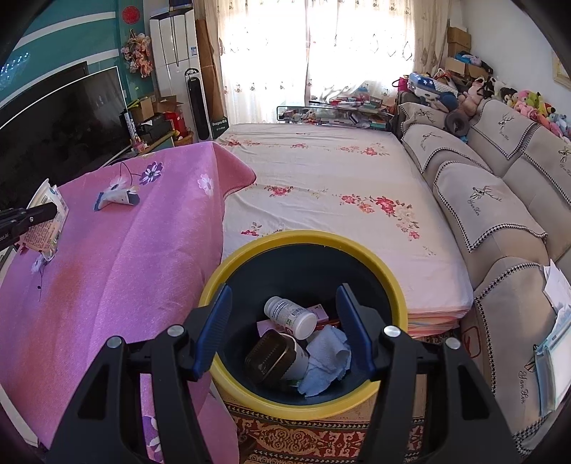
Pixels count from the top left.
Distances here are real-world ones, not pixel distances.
I'd like to know the distance between the point at (251,149) and the point at (375,223).
Answer: 115.2 centimetres
How much distance separates the camera from the point at (351,89)?
Answer: 207.5 centimetres
Please verify whether the lens is less than 100 centimetres from the point at (251,149). Write 1 for yes and 0 for no.
Answer: 0
I'd like the distance from the camera to the point at (133,232).
Answer: 24.5 centimetres
More than 10 centimetres between the camera and the point at (191,253)? Write 1 for yes and 0 for no.
Answer: 1
